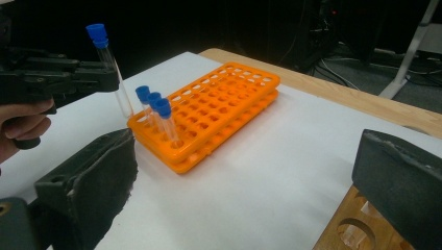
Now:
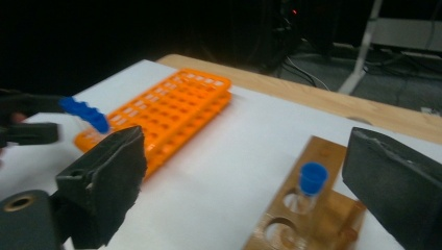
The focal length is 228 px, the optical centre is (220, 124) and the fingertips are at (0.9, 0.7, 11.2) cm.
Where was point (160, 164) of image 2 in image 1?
[208, 153]
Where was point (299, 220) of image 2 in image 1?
[373, 223]
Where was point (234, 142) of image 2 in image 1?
[281, 139]
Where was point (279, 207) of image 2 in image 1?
[350, 209]
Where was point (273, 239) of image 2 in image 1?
[345, 239]
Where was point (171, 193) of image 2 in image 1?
[219, 182]
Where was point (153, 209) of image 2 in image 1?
[202, 197]
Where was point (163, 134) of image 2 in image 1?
[212, 125]
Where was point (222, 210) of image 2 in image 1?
[271, 206]
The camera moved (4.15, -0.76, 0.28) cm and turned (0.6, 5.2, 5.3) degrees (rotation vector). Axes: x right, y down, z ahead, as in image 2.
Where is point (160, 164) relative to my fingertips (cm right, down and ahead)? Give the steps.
Match in image 1: (208, 153)
Lens distortion: small
Without the rotation = (208, 153) rotated by (-0.6, -5.2, -5.3) degrees = (190, 158)
Disparity in x = 190 - 160 = 30 px
Pixels from centre = 190 - 220 = -30 px
Depth = (focal length * move right - pixels from centre * move ahead) / disparity = (228 * 4.15 - (-30) * 0.28) / 30 = (946.2 - (-8.4)) / 30 = 954.6 / 30 = 31.8 cm
Right of the camera: about -8.5 cm
Down from the camera: about 5.5 cm
From the fingertips = (right, down, depth) - fingertips = (-8.5, 5.5, 31.8) - (0.9, 0.7, 11.2) = (-9.4, 4.8, 20.6) cm
Is that point where the fingertips would close? no
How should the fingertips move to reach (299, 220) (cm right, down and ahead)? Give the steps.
Match in image 1: (373, 223)
Lens distortion: small
Without the rotation = (373, 223) rotated by (-0.6, -5.2, -5.3) degrees = (353, 207)
Disparity in x = 353 - 299 = 54 px
Pixels from centre = 353 - 220 = 133 px
Depth = (focal length * move right - pixels from centre * move ahead) / disparity = (228 * 4.15 - 133 * 0.28) / 54 = (946.2 - 37.24) / 54 = 908.96 / 54 = 16.8 cm
Right of the camera = (x - centre x) * depth / focal length = (299 - 220) * 16.8 / 228 = 5.8 cm
Down from the camera = (y - centre y) * depth / focal length = (220 - 124) * 16.8 / 228 = 7.1 cm
From the fingertips = (right, down, depth) - fingertips = (5.8, 7.1, 16.8) - (0.9, 0.7, 11.2) = (4.9, 6.4, 5.6) cm
Is that point where the fingertips would close? no
